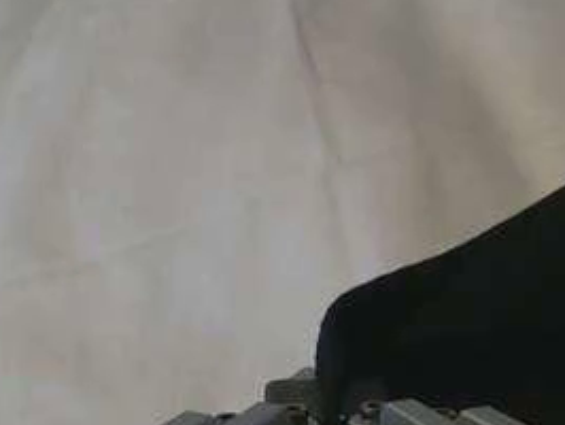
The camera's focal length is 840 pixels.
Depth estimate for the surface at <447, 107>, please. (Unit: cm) 44
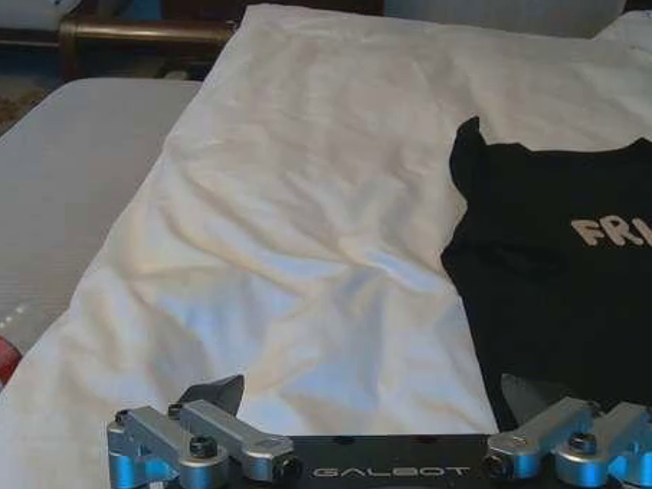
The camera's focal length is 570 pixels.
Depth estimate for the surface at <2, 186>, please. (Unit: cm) 106
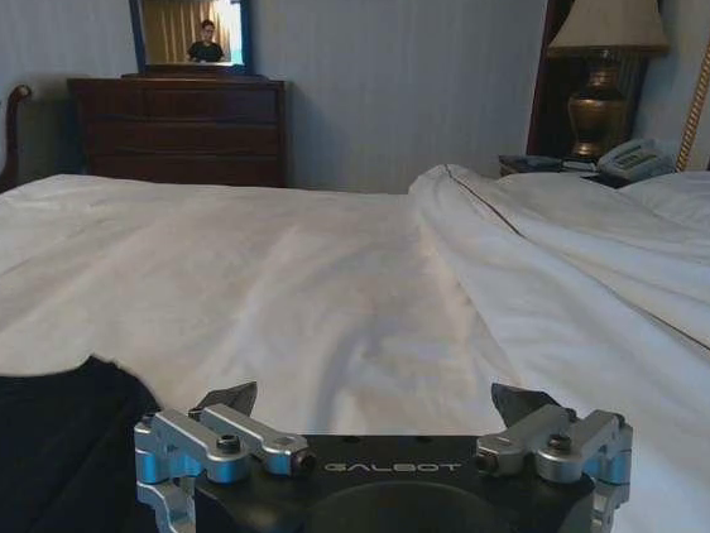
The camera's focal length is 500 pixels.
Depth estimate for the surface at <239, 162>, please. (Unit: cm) 276
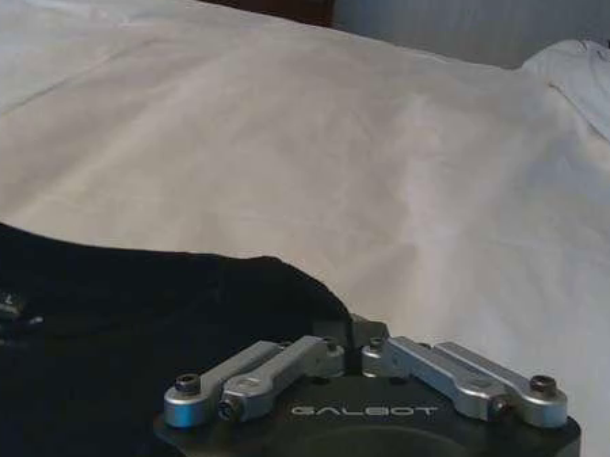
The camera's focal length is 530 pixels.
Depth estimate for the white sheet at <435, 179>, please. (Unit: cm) 50
